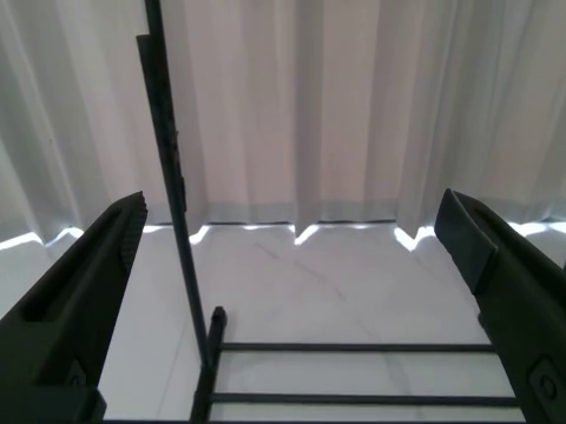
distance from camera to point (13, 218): 4 feet.
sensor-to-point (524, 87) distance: 4 feet.
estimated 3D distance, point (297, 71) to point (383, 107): 1 foot.
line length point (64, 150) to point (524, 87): 5 feet.
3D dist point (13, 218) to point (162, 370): 3 feet.
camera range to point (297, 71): 4 feet.
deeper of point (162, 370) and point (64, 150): Point (64, 150).
